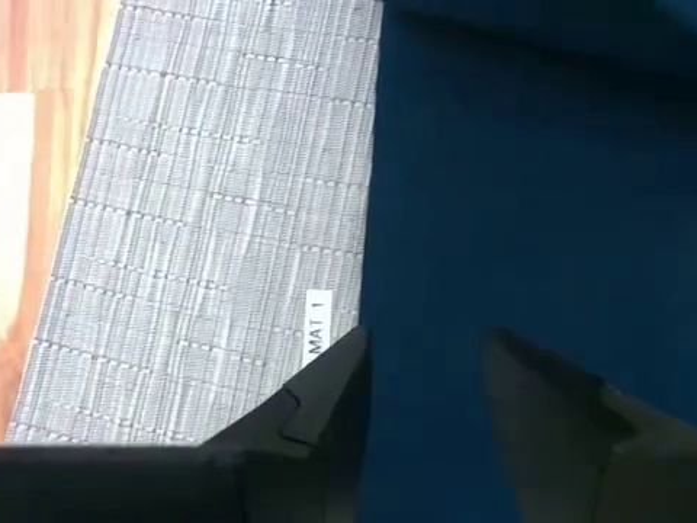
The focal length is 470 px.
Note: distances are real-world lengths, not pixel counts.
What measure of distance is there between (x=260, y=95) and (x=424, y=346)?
0.11 m

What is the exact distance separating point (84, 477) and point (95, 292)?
16.9 centimetres

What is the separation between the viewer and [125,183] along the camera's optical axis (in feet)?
0.62

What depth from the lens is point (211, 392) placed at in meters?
0.17

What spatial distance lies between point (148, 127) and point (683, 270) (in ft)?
0.66

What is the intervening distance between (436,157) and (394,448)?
0.10m

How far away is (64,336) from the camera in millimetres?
186

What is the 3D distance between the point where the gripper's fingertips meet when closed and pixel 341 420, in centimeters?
4.5

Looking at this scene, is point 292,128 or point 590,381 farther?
point 292,128

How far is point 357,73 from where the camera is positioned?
17.7 cm

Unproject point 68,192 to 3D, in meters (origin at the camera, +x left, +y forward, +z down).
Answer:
(0.110, 0.192, -0.027)

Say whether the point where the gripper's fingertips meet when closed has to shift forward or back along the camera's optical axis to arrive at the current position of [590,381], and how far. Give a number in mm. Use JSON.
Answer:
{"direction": "back", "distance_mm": 35}

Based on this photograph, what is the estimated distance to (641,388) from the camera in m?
0.15

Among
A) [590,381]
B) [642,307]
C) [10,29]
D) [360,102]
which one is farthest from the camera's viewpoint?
[10,29]

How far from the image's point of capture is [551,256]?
0.16m

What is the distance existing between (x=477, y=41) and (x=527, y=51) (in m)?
0.02

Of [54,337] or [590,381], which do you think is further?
[54,337]

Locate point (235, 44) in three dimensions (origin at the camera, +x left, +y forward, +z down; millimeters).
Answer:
(44, 186, -85)

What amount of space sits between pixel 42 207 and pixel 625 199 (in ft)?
0.72

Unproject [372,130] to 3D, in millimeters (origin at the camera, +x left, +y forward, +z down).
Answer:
(-9, 174, -49)

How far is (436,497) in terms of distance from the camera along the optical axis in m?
0.15

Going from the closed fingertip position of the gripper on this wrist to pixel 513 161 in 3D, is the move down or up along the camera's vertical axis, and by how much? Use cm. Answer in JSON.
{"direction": "up", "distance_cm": 5.4}

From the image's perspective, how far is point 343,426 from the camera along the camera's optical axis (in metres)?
0.07

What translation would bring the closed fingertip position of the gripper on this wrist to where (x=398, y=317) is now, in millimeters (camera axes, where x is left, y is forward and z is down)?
(0, 54, 0)

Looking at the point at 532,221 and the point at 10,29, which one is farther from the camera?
the point at 10,29

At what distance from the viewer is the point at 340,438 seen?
0.07 m

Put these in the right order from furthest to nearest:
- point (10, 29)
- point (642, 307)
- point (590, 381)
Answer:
1. point (10, 29)
2. point (642, 307)
3. point (590, 381)
